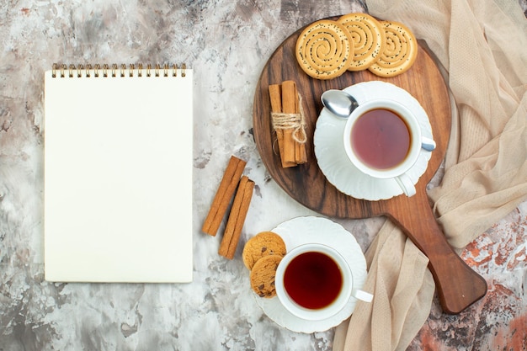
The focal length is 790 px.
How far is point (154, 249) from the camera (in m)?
0.85
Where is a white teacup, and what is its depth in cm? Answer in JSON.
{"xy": [316, 282], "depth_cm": 82.0}
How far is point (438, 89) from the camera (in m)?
0.84
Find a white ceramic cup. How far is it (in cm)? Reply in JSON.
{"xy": [334, 302], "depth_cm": 80.8}
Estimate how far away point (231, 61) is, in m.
0.87
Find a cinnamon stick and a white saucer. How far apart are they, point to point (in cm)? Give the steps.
Cinnamon stick: pixel (236, 218), depth ≈ 85.1 cm
White saucer: pixel (338, 156), depth ≈ 81.0 cm
Gap across the image ≈ 12.4 cm
Depth gap = 85.1 − 81.0 = 4.1 cm
Total distance = √(gap across the image² + depth gap²) = √(12.4² + 4.1²) = 13.1 cm
